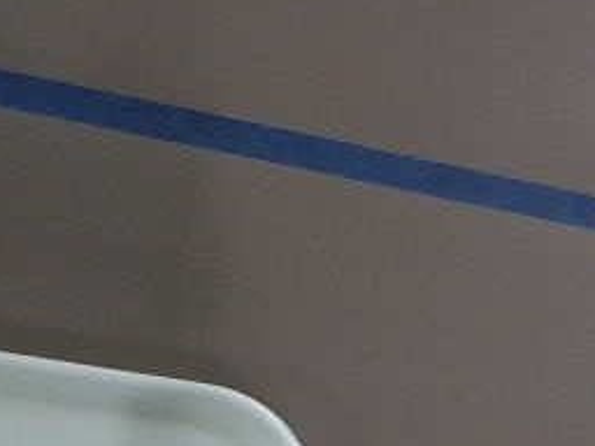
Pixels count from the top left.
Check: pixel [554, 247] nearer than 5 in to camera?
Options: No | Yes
No
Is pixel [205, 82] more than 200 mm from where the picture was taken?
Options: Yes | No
Yes
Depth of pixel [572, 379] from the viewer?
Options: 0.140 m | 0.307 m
0.307 m
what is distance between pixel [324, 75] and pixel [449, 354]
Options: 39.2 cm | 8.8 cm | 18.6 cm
8.8 cm
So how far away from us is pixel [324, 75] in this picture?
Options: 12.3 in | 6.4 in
12.3 in
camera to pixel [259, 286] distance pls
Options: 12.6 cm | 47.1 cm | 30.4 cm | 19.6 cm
30.4 cm
